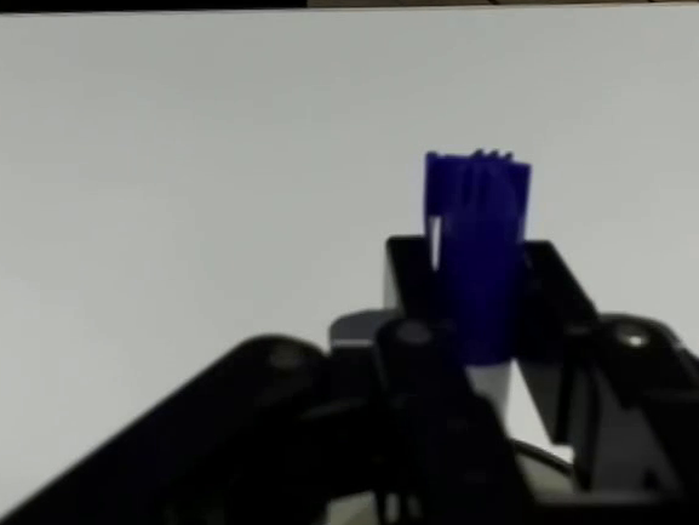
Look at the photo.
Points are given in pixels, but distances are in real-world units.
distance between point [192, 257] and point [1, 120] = 9.6 cm
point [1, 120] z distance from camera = 34.0 cm
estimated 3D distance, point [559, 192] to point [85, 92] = 19.1 cm
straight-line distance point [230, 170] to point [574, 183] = 13.4 cm
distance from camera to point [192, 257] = 32.4 cm
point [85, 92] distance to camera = 34.8 cm
